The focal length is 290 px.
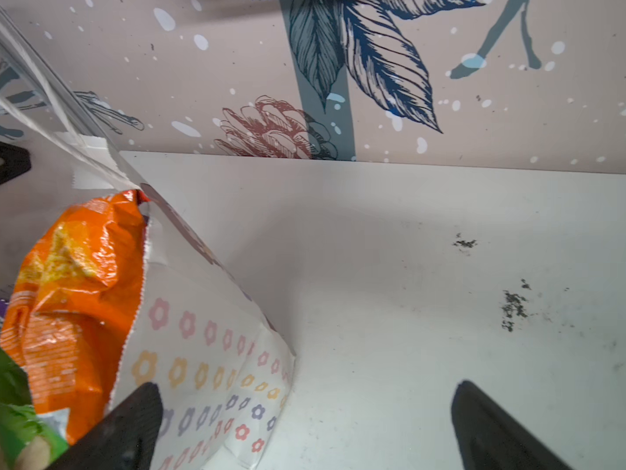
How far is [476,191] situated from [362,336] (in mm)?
268

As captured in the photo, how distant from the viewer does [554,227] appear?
1.283 feet

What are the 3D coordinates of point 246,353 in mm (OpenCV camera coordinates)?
(-54, 89, 239)

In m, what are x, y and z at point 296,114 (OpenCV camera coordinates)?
(-0.029, -0.200, 0.520)

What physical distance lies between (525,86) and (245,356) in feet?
1.492

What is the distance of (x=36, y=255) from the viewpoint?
17.8 centimetres

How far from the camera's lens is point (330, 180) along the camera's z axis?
0.520 meters

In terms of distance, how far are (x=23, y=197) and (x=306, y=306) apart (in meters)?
0.301

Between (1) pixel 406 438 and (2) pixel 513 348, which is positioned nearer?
(1) pixel 406 438

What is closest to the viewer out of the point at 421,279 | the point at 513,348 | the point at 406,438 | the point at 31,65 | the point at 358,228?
the point at 406,438

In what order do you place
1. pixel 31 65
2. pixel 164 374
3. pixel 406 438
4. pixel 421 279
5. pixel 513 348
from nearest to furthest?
pixel 164 374 < pixel 406 438 < pixel 513 348 < pixel 421 279 < pixel 31 65

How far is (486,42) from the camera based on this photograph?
362 millimetres

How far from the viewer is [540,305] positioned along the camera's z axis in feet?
1.127

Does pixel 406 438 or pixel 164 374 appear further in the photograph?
pixel 406 438

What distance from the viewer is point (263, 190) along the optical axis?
1.769 ft

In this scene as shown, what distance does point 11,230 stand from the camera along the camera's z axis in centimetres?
21.7

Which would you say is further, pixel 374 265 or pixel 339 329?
pixel 374 265

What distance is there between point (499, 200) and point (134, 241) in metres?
0.457

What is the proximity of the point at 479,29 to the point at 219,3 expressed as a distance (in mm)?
351

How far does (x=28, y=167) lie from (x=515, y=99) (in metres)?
0.538

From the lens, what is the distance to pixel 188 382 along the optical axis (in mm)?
178

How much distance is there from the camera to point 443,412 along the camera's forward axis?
30.7 cm

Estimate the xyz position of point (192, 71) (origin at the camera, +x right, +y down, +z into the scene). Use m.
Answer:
(-0.215, -0.272, 0.512)
